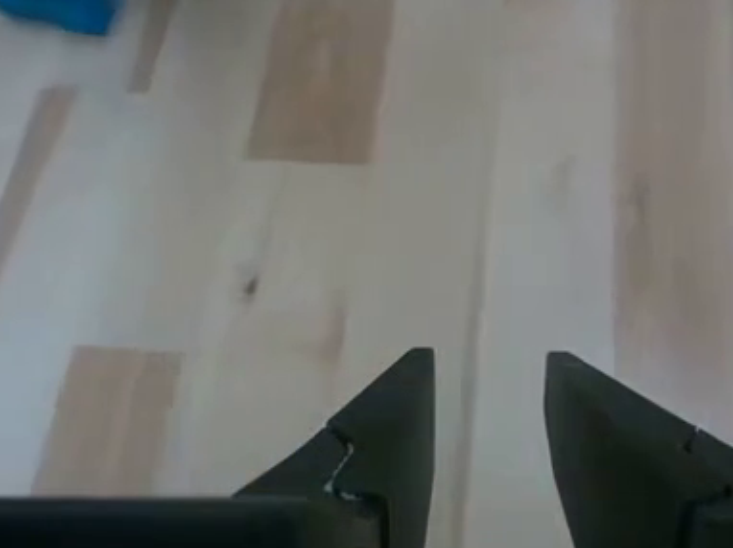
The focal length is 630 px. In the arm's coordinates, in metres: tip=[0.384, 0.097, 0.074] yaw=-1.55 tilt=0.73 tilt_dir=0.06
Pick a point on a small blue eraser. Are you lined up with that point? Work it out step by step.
Small blue eraser: pixel (73, 4)
Where the gripper would land if lowered vertically: (479, 431)
Error right in the picture ≈ -0.160 m
Error up in the picture ≈ 0.165 m
Picture right, in the arm's axes = (cos(yaw), sin(yaw)) = (cos(-1.55), sin(-1.55)) = (0.021, -1.000)
Picture up, in the arm's axes = (-sin(yaw), cos(yaw)) = (1.000, 0.021)
Move = error right * picture right + error up * picture up = -0.160 * (0.021, -1.000) + 0.165 * (1.000, 0.021) = (0.162, 0.163) m
Target = tip + move = (0.384, 0.097) + (0.162, 0.163) = (0.546, 0.260) m
Length of the move = sqrt(0.162^2 + 0.163^2) = 0.230 m
Lined up (within 0.02 m)? 0.230 >= 0.02, so no
